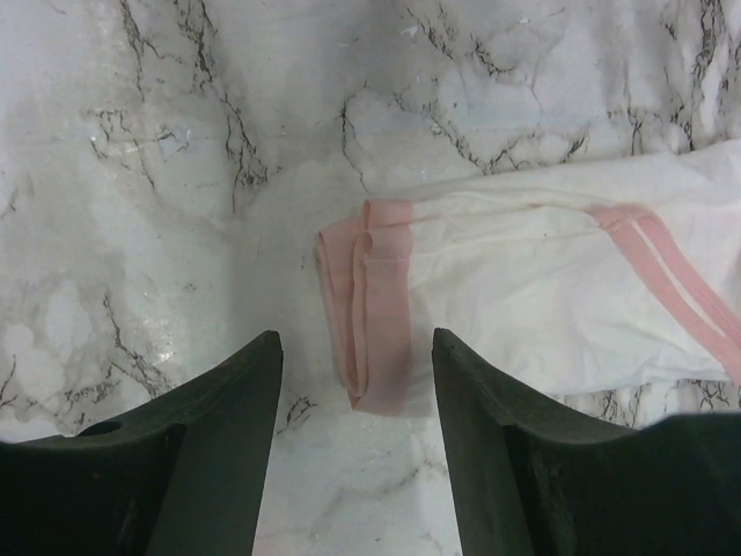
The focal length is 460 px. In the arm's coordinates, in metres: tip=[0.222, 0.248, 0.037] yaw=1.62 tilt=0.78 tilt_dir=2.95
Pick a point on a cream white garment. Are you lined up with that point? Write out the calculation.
Cream white garment: pixel (577, 298)
Where the gripper would land, going straight down: (348, 331)
Error right in the image ≈ 0.092 m
Error up in the image ≈ 0.007 m
Image right, in the arm's axes = (cos(yaw), sin(yaw)) = (cos(1.62), sin(1.62)) = (-0.049, 0.999)
Image up, in the arm's axes = (-sin(yaw), cos(yaw)) = (-0.999, -0.049)
Move = error right * image right + error up * image up = 0.092 * (-0.049, 0.999) + 0.007 * (-0.999, -0.049) = (-0.012, 0.092) m
New position = tip + move = (0.222, 0.248) + (-0.012, 0.092) = (0.210, 0.340) m
Distance to move = sqrt((-0.012)^2 + 0.092^2) = 0.093 m
Lined up (within 0.02 m)? 0.093 >= 0.02, so no
